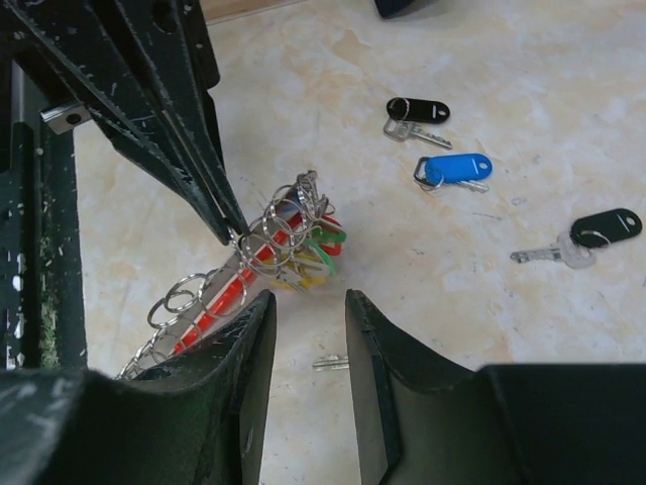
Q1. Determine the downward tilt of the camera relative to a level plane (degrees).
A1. 68 degrees.

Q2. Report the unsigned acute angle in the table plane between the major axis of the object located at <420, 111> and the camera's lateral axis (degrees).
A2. 5 degrees.

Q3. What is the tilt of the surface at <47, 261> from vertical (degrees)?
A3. 82 degrees.

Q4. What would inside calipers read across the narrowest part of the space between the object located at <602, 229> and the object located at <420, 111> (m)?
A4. 0.116 meters.

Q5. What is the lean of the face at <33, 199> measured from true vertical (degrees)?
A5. 6 degrees.

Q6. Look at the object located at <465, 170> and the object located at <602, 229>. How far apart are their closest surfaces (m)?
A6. 0.059 meters.

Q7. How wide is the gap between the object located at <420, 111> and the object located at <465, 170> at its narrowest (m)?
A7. 0.031 meters.

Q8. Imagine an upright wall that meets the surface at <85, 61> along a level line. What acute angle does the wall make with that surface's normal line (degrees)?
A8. 56 degrees.

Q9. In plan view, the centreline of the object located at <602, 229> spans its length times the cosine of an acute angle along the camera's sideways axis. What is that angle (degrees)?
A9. 18 degrees.

